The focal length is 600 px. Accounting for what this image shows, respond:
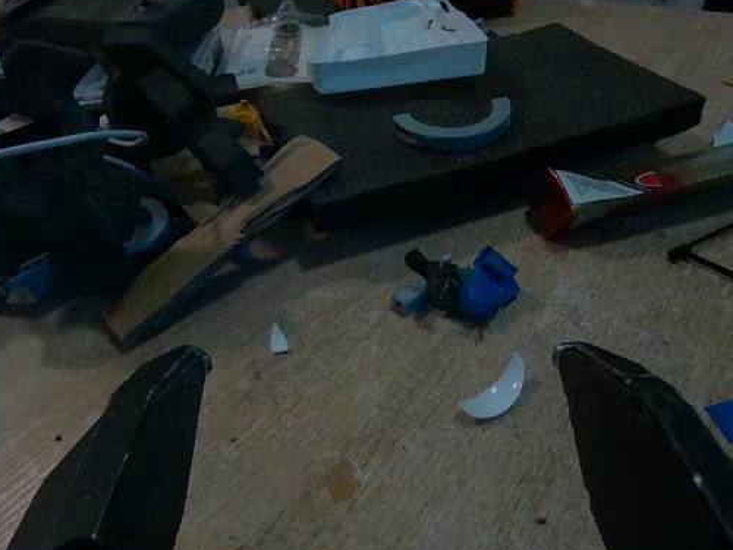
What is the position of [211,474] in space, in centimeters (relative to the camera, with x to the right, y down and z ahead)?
(-6.0, 7.7, 22.0)

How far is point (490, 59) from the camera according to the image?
397 mm

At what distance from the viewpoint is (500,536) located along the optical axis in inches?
7.77

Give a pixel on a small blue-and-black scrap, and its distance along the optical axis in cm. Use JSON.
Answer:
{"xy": [462, 283], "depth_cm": 27.3}

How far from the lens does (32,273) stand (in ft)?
0.96

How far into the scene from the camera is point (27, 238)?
25.7 centimetres

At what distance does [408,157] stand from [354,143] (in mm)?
34

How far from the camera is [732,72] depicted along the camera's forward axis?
454 millimetres

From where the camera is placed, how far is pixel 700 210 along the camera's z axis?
1.074 feet

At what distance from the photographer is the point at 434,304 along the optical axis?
279 mm

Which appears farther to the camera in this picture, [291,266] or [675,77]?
[675,77]

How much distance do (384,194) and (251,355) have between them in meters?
0.10

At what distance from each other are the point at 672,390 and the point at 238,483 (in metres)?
0.17

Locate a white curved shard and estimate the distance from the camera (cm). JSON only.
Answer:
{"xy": [496, 392], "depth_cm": 24.0}

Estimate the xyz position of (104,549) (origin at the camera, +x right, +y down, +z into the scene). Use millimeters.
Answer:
(-29, 31, 63)

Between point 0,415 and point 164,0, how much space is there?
0.31 m

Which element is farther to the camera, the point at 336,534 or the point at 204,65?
the point at 204,65

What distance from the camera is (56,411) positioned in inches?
9.77

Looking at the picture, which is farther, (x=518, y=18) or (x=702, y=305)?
(x=518, y=18)
